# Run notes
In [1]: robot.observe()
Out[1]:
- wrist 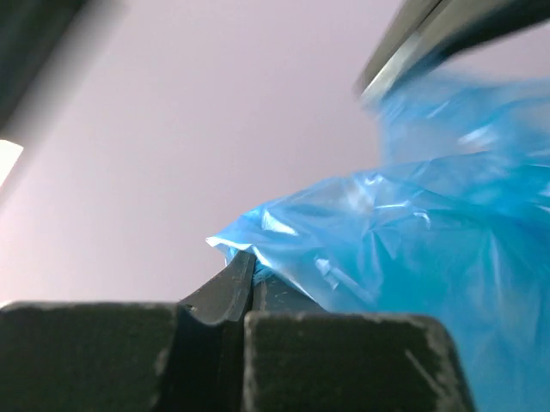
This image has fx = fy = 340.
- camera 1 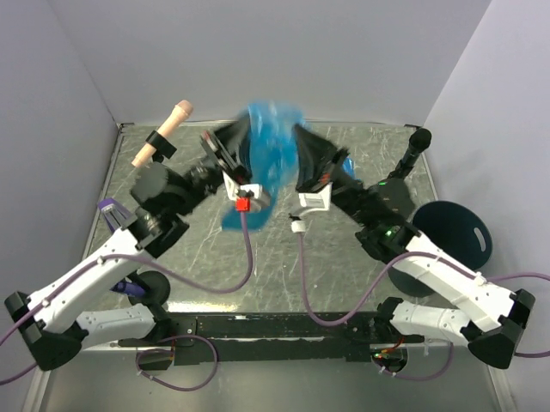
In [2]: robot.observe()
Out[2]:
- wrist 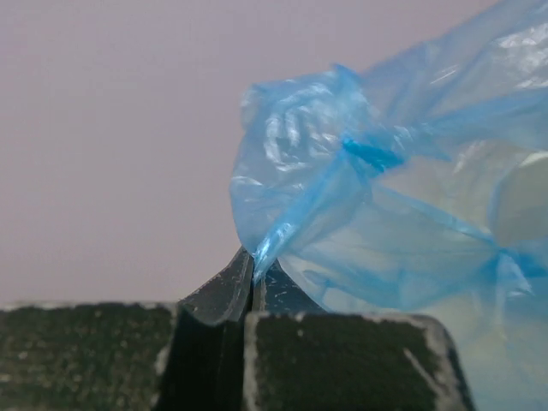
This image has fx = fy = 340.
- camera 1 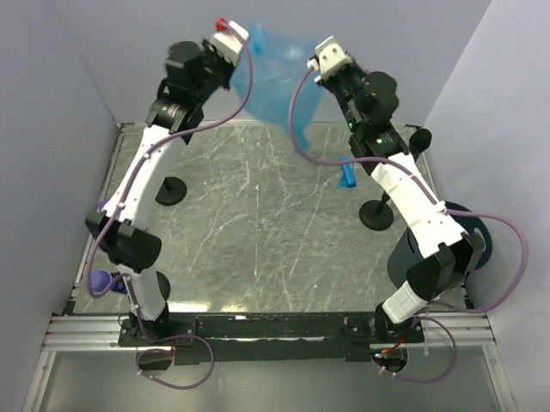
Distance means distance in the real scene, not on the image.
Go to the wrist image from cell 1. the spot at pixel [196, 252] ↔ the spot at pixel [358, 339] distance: 642mm
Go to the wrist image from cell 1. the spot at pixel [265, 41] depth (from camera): 690mm
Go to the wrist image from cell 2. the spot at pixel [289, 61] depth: 320mm
